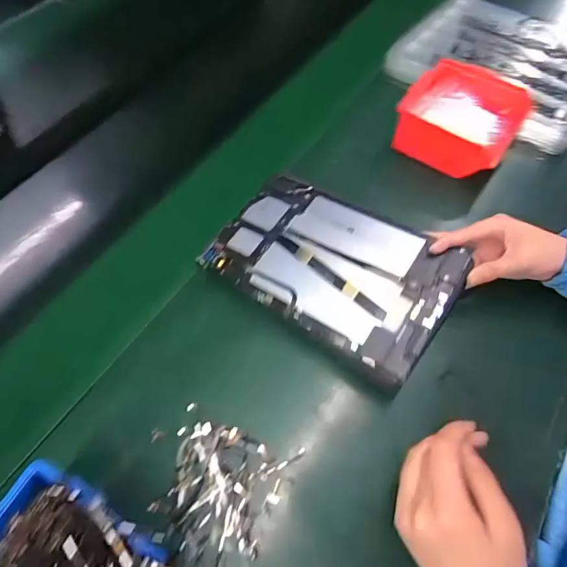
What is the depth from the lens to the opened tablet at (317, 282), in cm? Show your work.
Opposite edges: (249, 202), (440, 328)
Actual span across the line of sight ≈ 23.9 cm
Apparent span = sqrt((440 - 249)^2 + (328 - 202)^2) = 229 px
Focal length ≈ 390 px
Distance = focal length * actual span / apparent span = 390 * 23.9 / 229 = 40.7 cm
